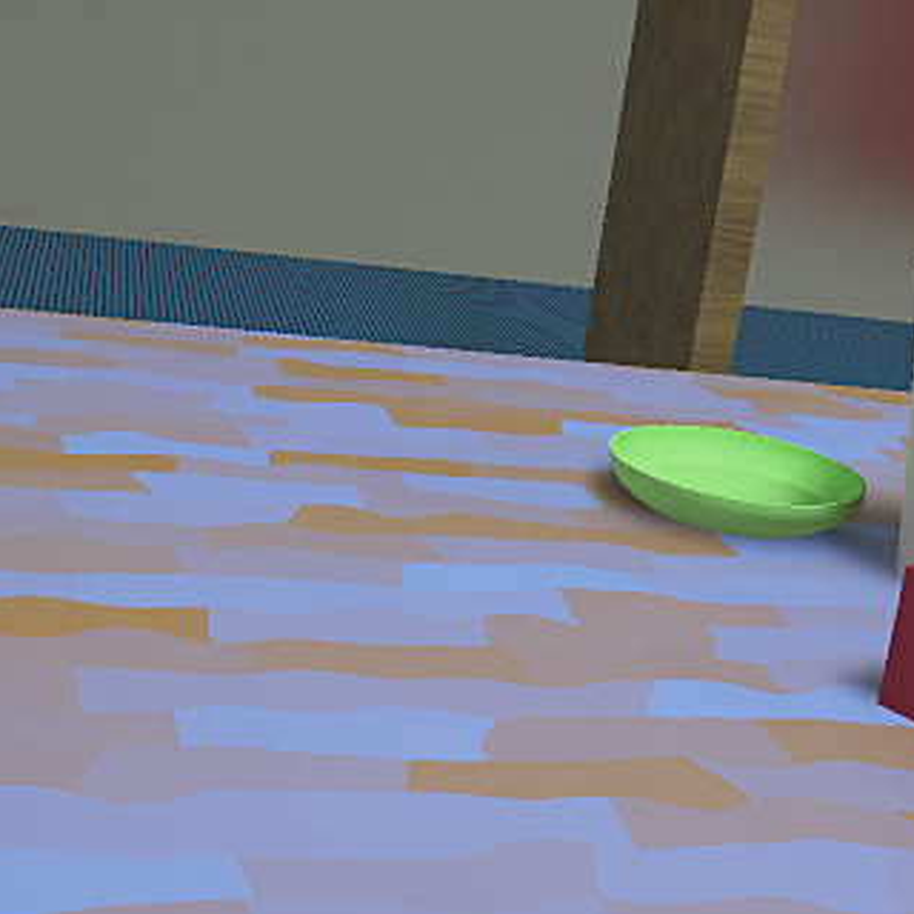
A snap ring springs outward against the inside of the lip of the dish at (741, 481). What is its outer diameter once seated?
About 9 cm.

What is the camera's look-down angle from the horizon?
About 16 deg.

